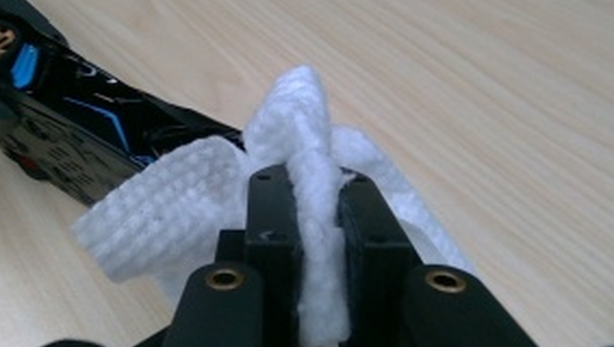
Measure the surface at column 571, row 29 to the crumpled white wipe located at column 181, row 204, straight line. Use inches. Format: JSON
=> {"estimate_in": 11.4}
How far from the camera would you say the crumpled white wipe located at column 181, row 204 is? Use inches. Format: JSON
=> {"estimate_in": 4.0}
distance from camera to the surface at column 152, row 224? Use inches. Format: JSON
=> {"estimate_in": 3.8}
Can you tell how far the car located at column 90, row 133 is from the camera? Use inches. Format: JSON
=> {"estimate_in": 5.1}
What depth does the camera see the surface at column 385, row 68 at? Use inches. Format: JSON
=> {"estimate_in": 10.1}
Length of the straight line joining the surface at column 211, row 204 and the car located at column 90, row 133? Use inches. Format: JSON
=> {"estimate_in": 2.0}
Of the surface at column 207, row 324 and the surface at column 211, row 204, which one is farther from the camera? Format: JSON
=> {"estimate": "surface at column 211, row 204"}
